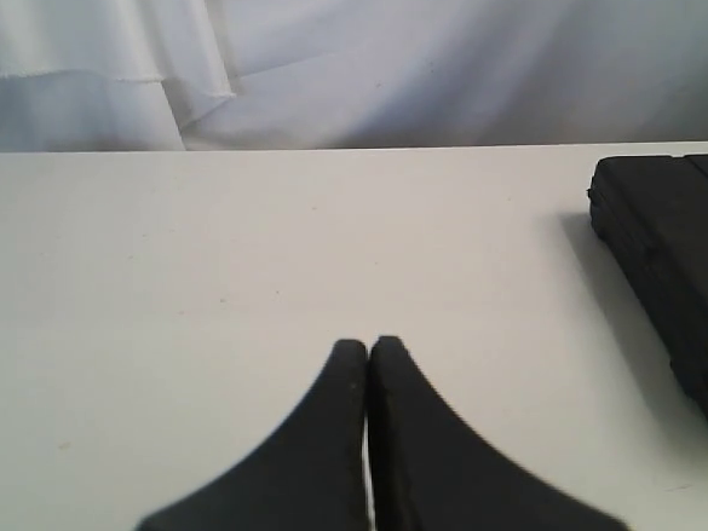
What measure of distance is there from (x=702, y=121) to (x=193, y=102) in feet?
2.20

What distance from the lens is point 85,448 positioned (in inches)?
13.75

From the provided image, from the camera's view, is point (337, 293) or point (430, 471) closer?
point (430, 471)

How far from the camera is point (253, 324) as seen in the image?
0.43m

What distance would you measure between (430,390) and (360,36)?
27.63 inches

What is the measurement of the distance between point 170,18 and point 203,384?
50.7 centimetres

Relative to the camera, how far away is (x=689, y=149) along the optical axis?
626 mm

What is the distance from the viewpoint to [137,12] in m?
0.71

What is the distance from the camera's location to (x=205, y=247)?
1.727 feet

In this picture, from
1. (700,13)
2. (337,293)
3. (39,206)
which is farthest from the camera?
(700,13)

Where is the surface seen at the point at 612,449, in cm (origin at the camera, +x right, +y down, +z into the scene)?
(13.9, 9.8, 32.3)

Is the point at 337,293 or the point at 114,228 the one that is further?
the point at 114,228

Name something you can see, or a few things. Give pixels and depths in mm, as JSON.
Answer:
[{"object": "case", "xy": [686, 273], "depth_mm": 356}]

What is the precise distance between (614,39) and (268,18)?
1.388ft

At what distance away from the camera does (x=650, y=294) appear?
1.287 feet

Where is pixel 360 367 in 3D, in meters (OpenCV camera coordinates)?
(0.001, 0.017, 0.102)

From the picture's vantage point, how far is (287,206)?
581mm

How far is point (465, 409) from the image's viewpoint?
1.156 ft
